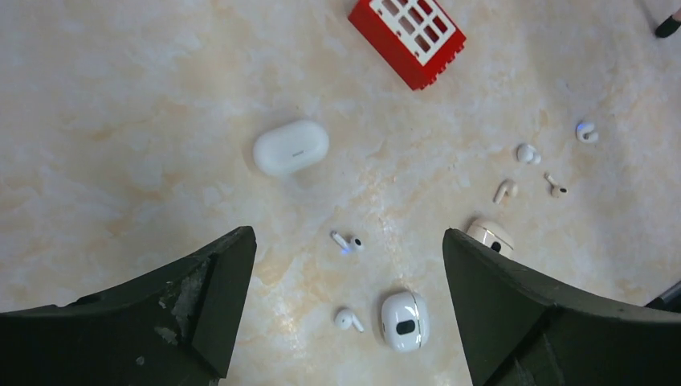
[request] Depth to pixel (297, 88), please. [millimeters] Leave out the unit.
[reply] 315
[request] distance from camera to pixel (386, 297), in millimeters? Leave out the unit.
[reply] 336
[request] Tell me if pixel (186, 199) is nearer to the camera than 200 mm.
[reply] No.
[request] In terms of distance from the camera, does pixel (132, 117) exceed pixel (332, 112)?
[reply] No.
